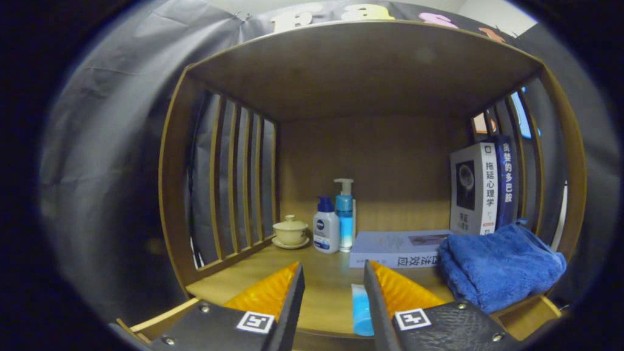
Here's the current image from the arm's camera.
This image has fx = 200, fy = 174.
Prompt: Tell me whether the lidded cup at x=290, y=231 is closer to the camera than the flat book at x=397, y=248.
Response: no

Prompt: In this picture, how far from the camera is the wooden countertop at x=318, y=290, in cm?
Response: 24.4 cm

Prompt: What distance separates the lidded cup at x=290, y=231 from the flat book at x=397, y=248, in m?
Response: 0.229 m

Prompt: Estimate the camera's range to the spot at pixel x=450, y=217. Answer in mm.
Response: 412 mm

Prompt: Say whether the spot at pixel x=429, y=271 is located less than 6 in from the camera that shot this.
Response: no

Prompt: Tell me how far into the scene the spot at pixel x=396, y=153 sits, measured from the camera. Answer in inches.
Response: 18.9 in

